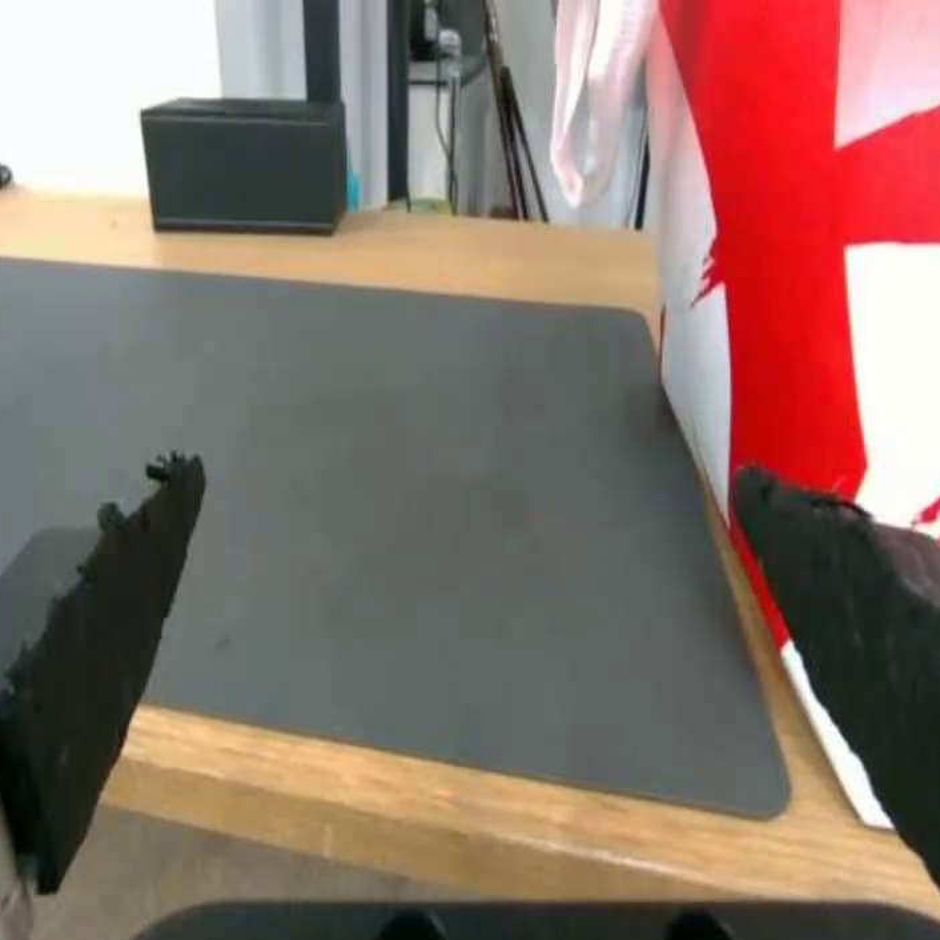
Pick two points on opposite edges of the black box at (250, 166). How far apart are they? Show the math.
Real size ≈ 21.2 cm
Opposite edges: (147, 165), (346, 167)
Apparent size = √((346 - 147)² + (167 - 165)²) = 199 px
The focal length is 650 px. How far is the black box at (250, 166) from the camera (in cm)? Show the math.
Depth = focal length · real size / apparent size = 650 · 21.2 / 199 = 69.2 cm
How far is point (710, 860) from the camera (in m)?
0.21
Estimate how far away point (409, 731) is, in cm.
23.9
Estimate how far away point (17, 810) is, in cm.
7.6
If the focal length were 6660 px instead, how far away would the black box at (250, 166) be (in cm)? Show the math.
Depth = focal length · real size / apparent size = 6660 · 21.2 / 199 = 709.5 cm
